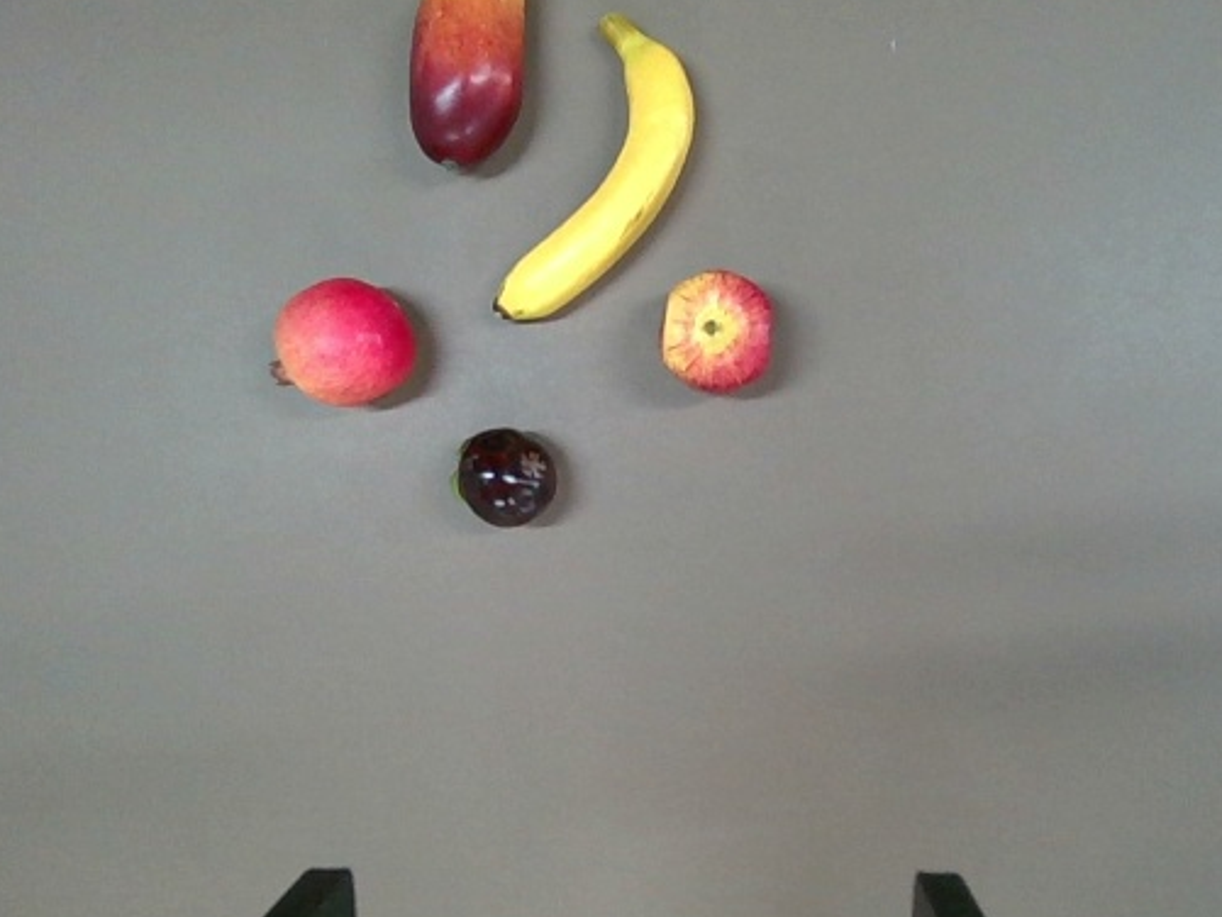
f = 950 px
**Quick one: in the image, is the apple located at (x=720, y=315) down or up from the dark fruit located at (x=503, y=467)?
a. down
b. up**
b

**Is the width of the apple located at (x=720, y=315) under 1.2 inches?
a. Yes
b. No**
b

**To reach the dark fruit located at (x=503, y=467), does the apple located at (x=720, y=315) need to go left or right, judging by the image?
a. right
b. left**
b

**Considering only width, is the dark fruit located at (x=503, y=467) too wide to pass between fingers opened to 0.9 inches?
a. Yes
b. No**
a

